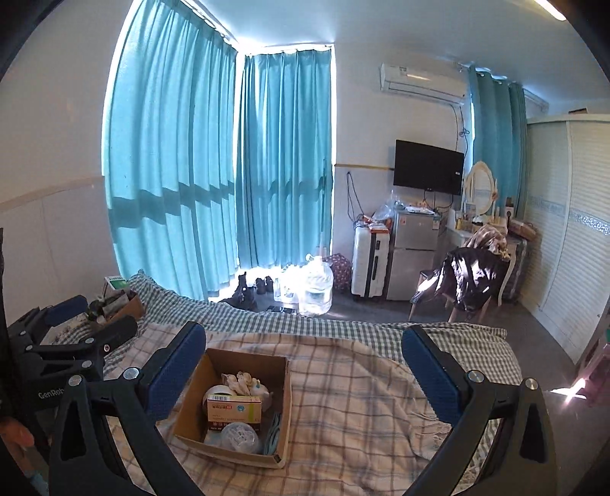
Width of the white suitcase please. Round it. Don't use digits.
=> twenty-nine centimetres
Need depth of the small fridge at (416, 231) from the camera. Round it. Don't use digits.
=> one hundred seventy-nine centimetres
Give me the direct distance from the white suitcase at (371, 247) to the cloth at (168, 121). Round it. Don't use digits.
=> one hundred seventy-three centimetres
